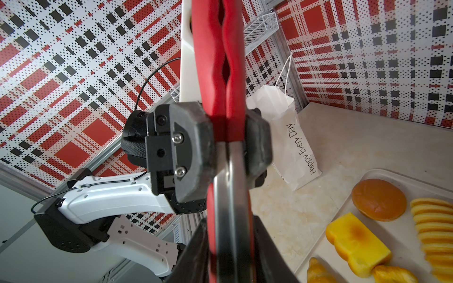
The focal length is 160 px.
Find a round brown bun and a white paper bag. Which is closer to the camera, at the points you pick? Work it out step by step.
Round brown bun: pixel (379, 201), depth ≈ 35.6 cm
White paper bag: pixel (295, 163), depth ≈ 47.3 cm
Depths: 35.6 < 47.3
Answer: round brown bun
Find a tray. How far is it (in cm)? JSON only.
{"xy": [397, 232], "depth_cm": 34.0}
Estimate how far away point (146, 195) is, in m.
0.25
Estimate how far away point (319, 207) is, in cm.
45.5
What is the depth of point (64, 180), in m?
0.55
